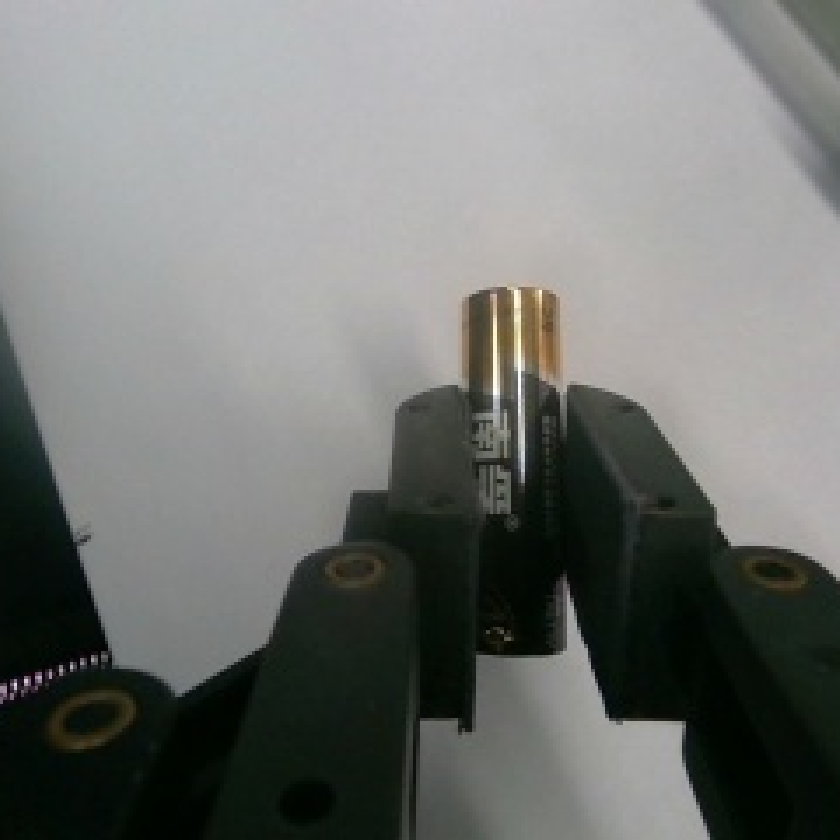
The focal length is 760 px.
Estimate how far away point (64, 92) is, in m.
0.18
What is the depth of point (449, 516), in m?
0.08
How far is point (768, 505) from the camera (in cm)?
14.2
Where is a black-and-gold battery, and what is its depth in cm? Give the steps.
Position in the image: (512, 358)
Opposite edges: (509, 288), (522, 652)
Apparent size = √((522 - 509)² + (652 - 288)²) = 364 px
Real size ≈ 4.7 cm
Depth = focal length × real size / apparent size = 760 × 4.7 / 364 = 9.8 cm
